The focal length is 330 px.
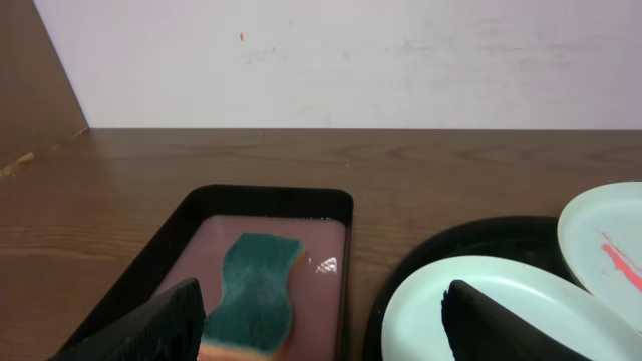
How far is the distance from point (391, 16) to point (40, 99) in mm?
611

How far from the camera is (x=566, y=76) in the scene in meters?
0.530

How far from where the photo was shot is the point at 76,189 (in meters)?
0.466

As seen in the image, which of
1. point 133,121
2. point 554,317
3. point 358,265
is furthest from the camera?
point 133,121

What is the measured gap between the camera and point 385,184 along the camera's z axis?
0.447 m

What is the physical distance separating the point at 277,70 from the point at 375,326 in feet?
1.468

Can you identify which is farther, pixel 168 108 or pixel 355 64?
pixel 168 108

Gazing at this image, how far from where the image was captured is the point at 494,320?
2.80 inches

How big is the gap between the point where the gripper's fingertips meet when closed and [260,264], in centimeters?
20.2

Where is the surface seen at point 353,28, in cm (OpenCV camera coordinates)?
(4.7, -24.2, 51.5)

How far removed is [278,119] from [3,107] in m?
0.428

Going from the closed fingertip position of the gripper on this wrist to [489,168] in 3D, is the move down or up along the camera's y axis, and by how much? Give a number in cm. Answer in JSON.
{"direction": "up", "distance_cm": 5.2}

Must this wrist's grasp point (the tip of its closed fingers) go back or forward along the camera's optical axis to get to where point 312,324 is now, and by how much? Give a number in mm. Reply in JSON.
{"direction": "forward", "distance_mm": 171}

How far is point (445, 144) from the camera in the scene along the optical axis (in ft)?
1.774

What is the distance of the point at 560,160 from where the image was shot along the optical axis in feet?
1.583

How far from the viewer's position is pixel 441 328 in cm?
25.6

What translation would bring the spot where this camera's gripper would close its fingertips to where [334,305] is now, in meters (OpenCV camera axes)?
(0.010, 0.074, 0.187)

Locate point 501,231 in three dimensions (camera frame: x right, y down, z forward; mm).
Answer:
(185, 52, 338)

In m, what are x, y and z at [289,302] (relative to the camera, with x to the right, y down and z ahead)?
(-0.028, 0.098, 0.264)

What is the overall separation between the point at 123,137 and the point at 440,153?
576mm

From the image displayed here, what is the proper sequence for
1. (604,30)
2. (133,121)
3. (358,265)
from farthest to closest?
(133,121), (604,30), (358,265)

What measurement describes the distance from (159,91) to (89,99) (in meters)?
0.152

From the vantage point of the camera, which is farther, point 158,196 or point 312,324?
point 158,196

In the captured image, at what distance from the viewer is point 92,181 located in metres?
0.484

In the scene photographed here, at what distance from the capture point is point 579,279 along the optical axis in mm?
270

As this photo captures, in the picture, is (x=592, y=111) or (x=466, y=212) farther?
(x=592, y=111)

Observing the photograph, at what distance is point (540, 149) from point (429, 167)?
0.640 ft
